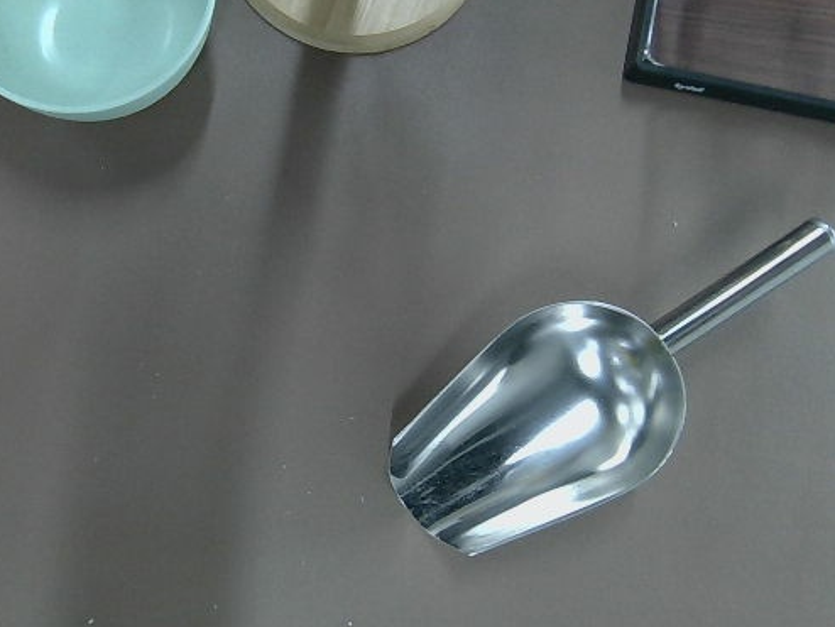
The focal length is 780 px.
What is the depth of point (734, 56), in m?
0.42
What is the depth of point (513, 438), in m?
0.39
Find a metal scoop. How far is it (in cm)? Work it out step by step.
Position in the image: (540, 431)
Endpoints: (589, 301), (660, 468)
Size in pixels = sqrt((660 - 589)^2 + (468 - 301)^2) = 181 px
Actual size: about 8.6 cm
Distance = focal length * actual size / size in pixels = 780 * 8.6 / 181 = 37.1 cm
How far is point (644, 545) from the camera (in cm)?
40.8
